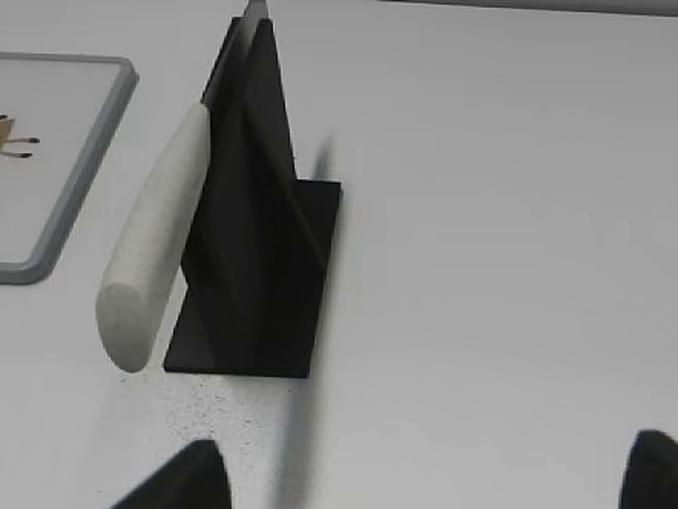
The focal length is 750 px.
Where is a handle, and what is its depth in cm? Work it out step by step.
Location: (140, 272)
Endpoints: (126, 225), (185, 244)
Size in the image = √((185 − 126)² + (244 − 225)²) = 62 px
Physical size ≈ 2.2 cm
Depth = focal length × physical size / size in the image = 750 × 2.2 / 62 = 26.6 cm
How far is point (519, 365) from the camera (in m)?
0.422
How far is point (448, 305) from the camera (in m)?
0.446
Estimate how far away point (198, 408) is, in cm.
40.0
